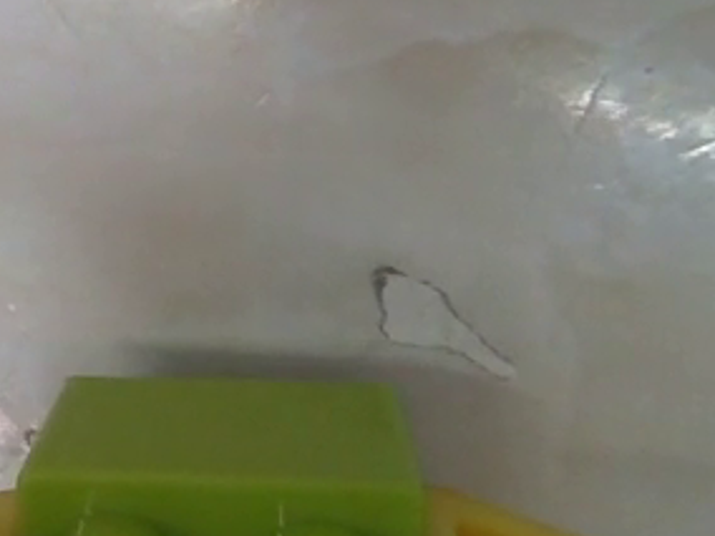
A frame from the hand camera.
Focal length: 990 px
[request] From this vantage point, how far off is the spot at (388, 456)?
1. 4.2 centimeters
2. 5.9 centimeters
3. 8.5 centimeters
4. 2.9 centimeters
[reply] 3.
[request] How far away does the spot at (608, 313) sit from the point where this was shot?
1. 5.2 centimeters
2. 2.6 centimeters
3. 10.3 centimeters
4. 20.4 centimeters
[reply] 3.
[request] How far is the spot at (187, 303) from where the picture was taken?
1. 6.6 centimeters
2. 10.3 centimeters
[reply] 2.
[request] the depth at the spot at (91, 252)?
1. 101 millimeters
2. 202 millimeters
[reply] 1.
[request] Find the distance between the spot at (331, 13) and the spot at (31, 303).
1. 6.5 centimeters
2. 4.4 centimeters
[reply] 2.
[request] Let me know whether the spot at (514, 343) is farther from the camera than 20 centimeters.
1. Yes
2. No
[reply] 2.
